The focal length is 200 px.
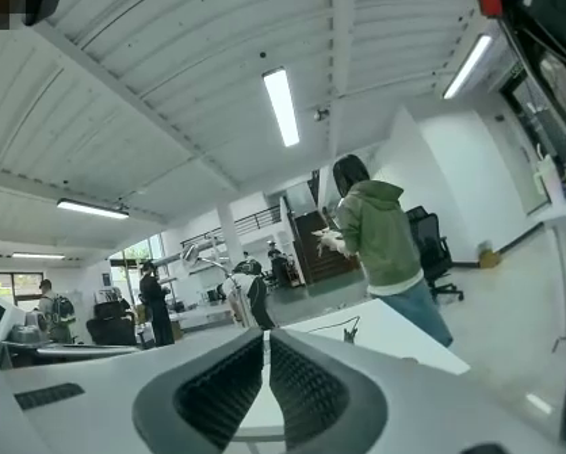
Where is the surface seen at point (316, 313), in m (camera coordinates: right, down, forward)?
(0.586, 1.491, 3.366)

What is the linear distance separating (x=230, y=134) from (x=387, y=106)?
7.997 feet

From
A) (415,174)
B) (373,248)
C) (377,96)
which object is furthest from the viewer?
(415,174)

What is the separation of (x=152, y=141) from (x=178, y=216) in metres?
2.196

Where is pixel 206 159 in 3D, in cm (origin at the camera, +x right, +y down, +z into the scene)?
(-105.8, -95.4, 266.1)

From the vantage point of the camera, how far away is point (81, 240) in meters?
3.198

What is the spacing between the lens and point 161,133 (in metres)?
1.792

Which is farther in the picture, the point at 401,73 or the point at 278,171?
the point at 278,171

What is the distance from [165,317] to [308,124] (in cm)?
374.0

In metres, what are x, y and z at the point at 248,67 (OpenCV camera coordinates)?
(-0.296, -1.496, 1.612)

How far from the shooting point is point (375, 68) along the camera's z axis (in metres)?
2.017

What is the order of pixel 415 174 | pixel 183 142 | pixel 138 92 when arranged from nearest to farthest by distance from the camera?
1. pixel 138 92
2. pixel 183 142
3. pixel 415 174

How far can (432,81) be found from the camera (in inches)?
92.72

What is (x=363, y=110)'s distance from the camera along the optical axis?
2749 millimetres

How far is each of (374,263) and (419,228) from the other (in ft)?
5.757

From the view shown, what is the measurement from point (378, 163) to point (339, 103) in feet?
7.475

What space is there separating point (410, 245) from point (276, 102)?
161.0 centimetres

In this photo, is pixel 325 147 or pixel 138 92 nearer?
pixel 138 92

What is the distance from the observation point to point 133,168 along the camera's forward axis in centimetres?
225.4

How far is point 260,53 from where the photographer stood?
151.1 cm

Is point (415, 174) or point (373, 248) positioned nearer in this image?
point (373, 248)

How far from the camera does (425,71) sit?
7.066 feet

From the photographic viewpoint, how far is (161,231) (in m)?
4.094
